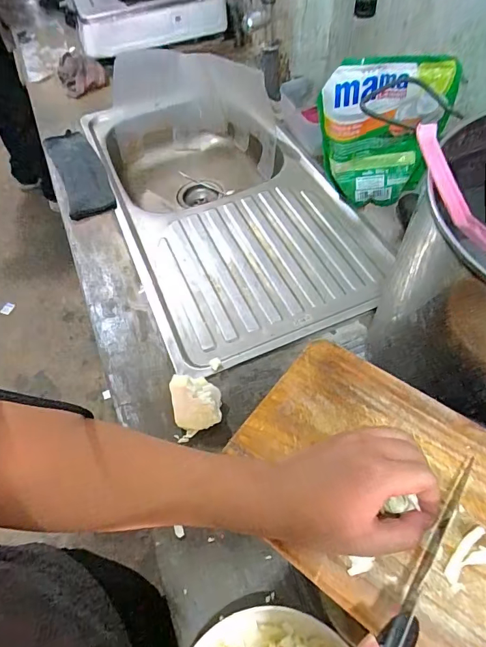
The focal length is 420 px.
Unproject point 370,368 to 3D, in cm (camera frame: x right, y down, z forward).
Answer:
(12.1, 4.3, 39.4)

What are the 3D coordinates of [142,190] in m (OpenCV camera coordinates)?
(-0.249, -0.331, 1.034)

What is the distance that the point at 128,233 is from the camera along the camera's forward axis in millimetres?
747

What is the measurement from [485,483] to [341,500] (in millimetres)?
136

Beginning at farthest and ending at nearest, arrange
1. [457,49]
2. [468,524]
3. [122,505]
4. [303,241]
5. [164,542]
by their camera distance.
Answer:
[303,241] → [457,49] → [164,542] → [468,524] → [122,505]

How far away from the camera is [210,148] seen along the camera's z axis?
1.084 meters

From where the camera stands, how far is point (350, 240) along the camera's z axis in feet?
2.335

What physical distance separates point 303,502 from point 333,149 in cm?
58.7

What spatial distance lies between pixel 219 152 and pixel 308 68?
31.5 centimetres

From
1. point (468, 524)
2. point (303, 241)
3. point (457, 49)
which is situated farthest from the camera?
point (303, 241)

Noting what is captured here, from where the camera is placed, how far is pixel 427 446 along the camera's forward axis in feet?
1.151

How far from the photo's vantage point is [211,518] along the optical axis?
287mm

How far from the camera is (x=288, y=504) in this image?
285mm

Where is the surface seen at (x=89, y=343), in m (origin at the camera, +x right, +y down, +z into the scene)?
(-0.624, 0.081, 1.692)

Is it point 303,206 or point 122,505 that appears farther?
point 303,206

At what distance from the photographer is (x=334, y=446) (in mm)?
300

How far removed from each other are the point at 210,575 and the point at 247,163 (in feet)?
3.119

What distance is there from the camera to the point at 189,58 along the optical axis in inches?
35.08

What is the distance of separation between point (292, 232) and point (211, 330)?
0.255m

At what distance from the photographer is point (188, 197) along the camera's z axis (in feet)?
3.353

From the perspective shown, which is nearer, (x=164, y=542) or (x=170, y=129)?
(x=164, y=542)

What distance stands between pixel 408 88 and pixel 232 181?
0.593 m

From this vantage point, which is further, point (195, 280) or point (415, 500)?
point (195, 280)
